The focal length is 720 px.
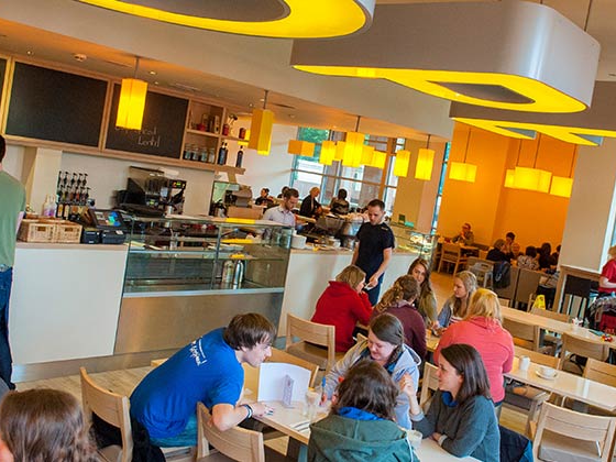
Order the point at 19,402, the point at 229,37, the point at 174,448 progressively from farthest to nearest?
the point at 229,37 > the point at 174,448 > the point at 19,402

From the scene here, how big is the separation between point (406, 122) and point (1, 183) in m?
5.52

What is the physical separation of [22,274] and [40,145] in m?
3.24

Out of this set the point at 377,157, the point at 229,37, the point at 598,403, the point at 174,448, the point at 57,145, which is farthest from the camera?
the point at 377,157

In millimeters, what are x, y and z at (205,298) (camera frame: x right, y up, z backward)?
(-906, -596, -6368)

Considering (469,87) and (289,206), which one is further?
(289,206)

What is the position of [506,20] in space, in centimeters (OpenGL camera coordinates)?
(101, 107, -370)

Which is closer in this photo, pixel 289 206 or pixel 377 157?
pixel 289 206

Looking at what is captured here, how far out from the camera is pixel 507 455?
3.67 metres

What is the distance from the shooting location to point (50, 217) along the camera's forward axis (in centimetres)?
563

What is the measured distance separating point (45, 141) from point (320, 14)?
5773 millimetres

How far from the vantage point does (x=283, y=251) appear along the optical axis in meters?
6.90

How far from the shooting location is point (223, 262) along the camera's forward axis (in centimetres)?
646

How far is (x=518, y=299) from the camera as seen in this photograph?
12.8 metres

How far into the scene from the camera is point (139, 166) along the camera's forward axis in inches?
370

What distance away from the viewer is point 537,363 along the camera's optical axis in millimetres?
5525

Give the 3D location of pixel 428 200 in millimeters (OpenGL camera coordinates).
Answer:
(2833, 712, -17053)

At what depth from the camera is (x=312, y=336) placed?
551cm

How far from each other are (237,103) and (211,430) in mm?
6994

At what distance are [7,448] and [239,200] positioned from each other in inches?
405

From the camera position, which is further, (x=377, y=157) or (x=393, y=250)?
(x=377, y=157)

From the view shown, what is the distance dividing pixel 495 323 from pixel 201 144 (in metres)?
6.08

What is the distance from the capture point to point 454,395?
11.7ft
